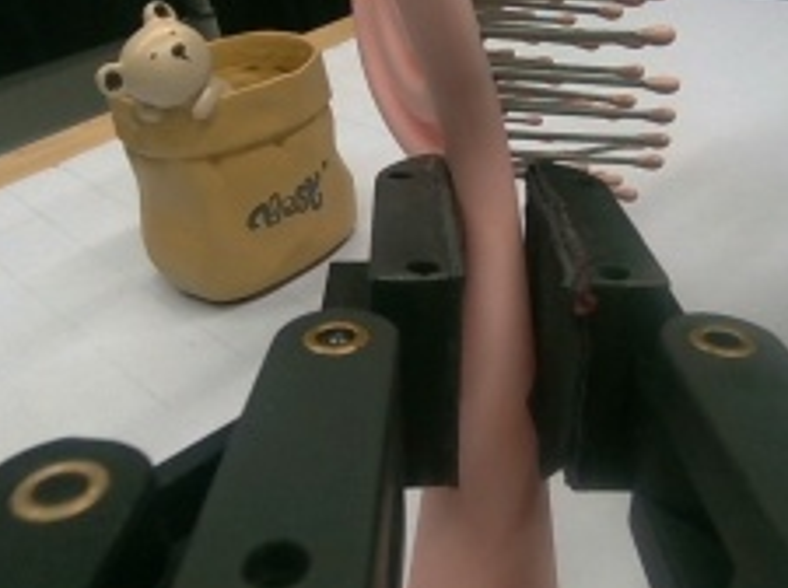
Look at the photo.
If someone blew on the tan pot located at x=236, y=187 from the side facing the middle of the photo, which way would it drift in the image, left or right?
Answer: left
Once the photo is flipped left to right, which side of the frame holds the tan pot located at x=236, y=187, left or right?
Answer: right
